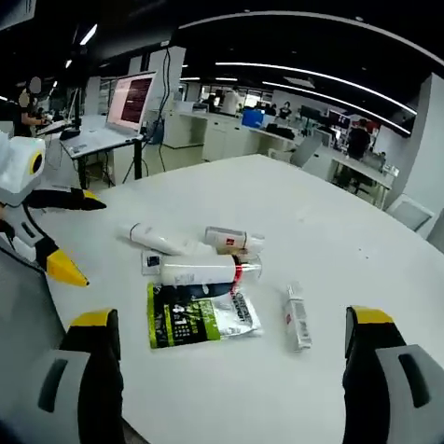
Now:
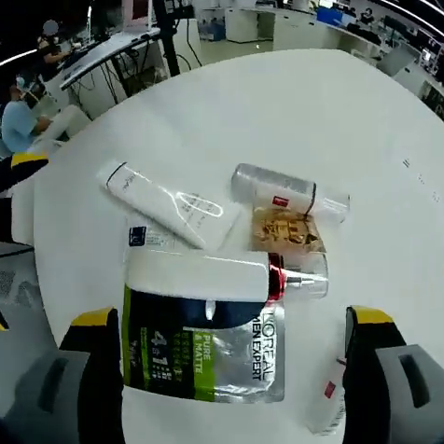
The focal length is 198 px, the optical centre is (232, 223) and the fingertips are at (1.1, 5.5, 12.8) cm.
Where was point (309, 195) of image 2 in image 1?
[243, 236]
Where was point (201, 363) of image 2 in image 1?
[207, 317]
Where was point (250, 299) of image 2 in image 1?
[225, 281]
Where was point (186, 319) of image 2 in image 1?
[192, 296]
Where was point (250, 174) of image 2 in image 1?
[214, 230]
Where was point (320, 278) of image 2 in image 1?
[257, 265]
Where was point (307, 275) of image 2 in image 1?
[251, 265]
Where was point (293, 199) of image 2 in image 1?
[236, 239]
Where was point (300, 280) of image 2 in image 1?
[248, 268]
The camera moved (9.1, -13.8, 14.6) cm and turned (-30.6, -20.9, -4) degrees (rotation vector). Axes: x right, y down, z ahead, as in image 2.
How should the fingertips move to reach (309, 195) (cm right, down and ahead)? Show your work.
Same point in image 1: (243, 236)
Lens distortion: small
With the camera's turn undone = (243, 236) rotated by (30.6, 20.9, 4) degrees = (332, 121)
Disparity in y = 121 - 195 = -74 px
Pixels from centre = 121 - 223 = -102 px
Depth = (focal length · move down - pixels from centre · move ahead) / disparity = (198 · (-13.8) - (-102) · 14.6) / (-74) = (-2732.4 - (-1489.2)) / (-74) = -1243.2 / (-74) = 16.8 cm
Right of the camera ≈ 7.0 cm
Down from the camera ≈ -2.5 cm
Offset = (right, down, depth) - fingertips = (7.0, -2.5, 16.8) - (1.1, 5.5, 12.8) = (5.9, -8.0, 4.0) cm
Between the fingers? no
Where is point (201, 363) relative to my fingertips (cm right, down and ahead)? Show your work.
Same point in image 1: (207, 317)
Lens distortion: too large to triangulate
Estimated depth ≈ 14.0 cm
Right of the camera ≈ -2.7 cm
Down from the camera ≈ 12.3 cm
Offset = (right, down, depth) - fingertips = (-2.7, 12.3, 14.0) - (1.1, 5.5, 12.8) = (-3.8, 6.8, 1.2) cm
Between the fingers? no
